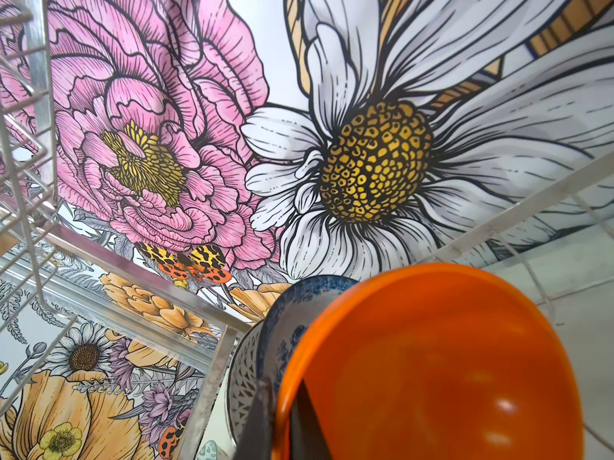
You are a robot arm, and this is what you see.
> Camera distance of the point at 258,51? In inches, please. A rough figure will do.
7in
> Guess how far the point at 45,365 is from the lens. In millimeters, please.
464mm
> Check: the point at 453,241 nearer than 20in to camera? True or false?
true
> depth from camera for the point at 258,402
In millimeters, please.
73mm
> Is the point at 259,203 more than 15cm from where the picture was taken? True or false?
true
